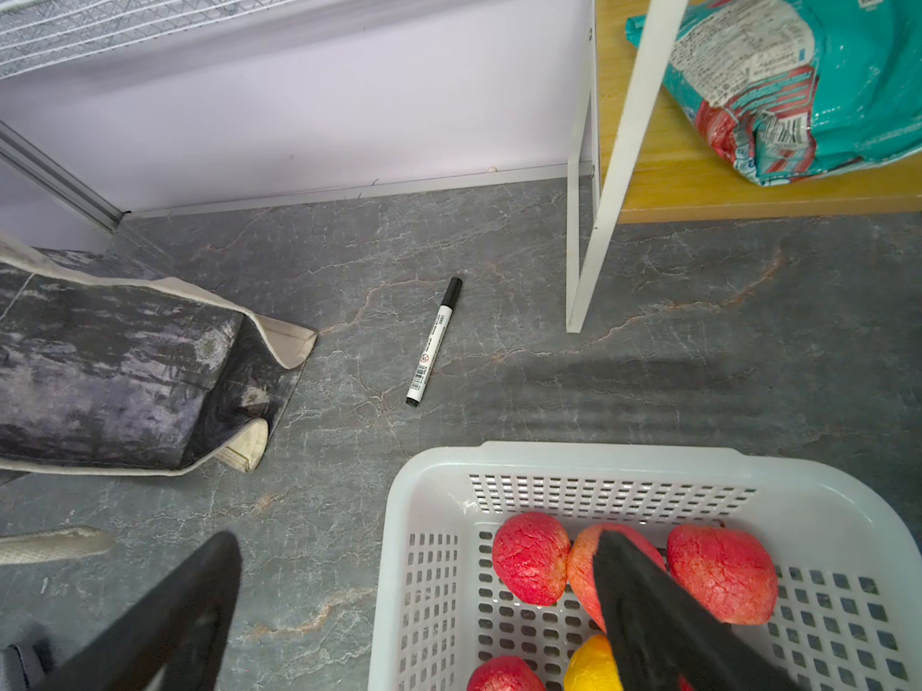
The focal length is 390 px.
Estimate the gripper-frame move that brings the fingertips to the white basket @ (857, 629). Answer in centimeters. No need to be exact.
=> 23 to the right / 13 down / 5 forward
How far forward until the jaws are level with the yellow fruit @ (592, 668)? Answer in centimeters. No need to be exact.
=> 6
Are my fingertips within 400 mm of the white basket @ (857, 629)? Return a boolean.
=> True
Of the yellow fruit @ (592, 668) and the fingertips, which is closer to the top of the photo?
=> The fingertips
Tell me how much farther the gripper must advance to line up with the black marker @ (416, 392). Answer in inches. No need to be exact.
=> 10
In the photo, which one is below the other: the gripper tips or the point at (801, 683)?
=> The point at (801, 683)
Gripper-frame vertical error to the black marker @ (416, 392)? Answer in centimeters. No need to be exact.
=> 13 down
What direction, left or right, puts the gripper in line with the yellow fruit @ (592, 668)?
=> right
